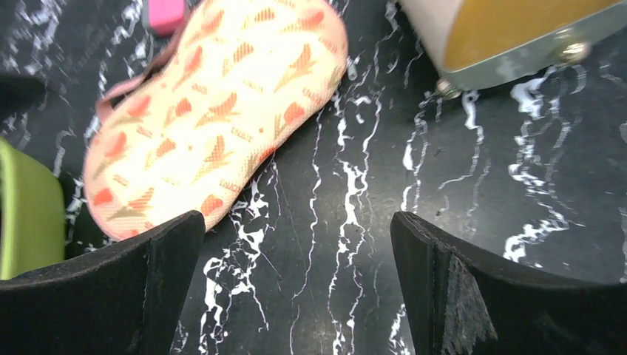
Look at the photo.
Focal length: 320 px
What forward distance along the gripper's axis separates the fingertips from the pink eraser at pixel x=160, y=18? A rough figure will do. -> 12 inches.
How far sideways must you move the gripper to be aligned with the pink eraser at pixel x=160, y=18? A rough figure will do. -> 7 inches to the left.
